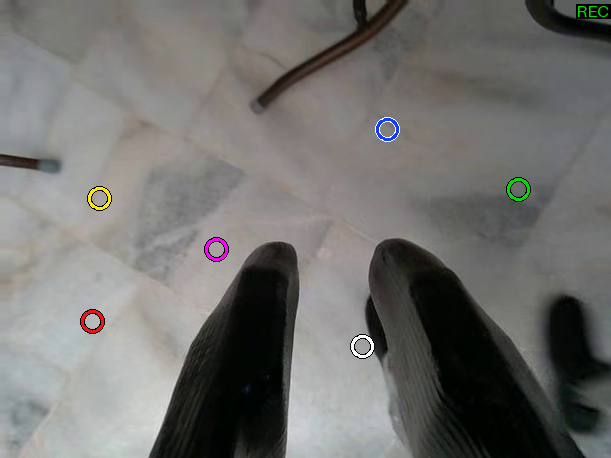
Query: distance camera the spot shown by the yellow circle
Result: 731 millimeters.
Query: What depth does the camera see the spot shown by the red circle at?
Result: 702 millimeters.
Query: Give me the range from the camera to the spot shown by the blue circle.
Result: 658 millimeters.
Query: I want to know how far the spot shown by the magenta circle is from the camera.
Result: 678 millimeters.
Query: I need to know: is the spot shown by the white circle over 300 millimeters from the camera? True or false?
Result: True.
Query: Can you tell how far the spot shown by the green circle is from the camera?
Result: 625 millimeters.
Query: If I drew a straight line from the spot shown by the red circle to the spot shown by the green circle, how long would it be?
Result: 772 millimeters.
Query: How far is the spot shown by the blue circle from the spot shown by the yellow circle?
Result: 544 millimeters.
